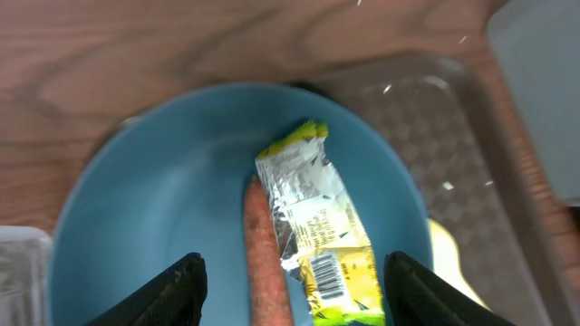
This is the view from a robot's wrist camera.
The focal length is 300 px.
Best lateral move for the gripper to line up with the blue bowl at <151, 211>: left.
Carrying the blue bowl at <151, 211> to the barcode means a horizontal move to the right in the frame.
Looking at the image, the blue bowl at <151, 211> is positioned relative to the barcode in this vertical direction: up.
